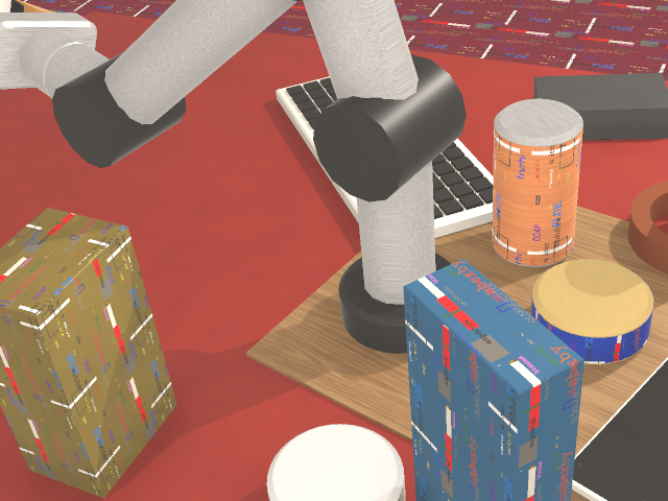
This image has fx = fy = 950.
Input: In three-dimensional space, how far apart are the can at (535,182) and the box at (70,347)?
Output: Around 361 millimetres.
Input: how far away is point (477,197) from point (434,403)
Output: Around 349 millimetres.
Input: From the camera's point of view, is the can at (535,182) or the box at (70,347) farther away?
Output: The can.
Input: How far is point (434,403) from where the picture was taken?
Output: Around 510 millimetres.
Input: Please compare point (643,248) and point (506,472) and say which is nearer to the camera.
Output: Point (506,472).
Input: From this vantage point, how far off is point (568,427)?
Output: Around 459 millimetres.
